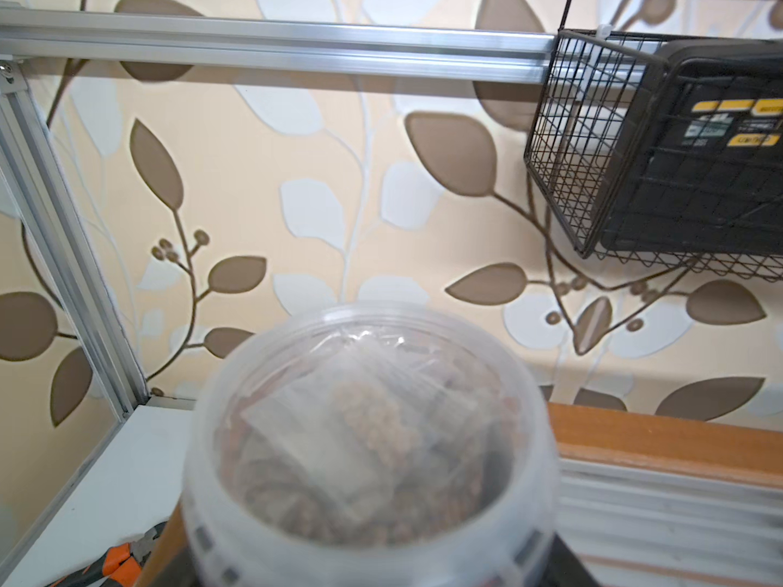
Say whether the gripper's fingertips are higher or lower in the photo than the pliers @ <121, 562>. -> higher
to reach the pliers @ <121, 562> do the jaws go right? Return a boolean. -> false
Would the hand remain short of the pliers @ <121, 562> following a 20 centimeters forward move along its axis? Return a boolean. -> false
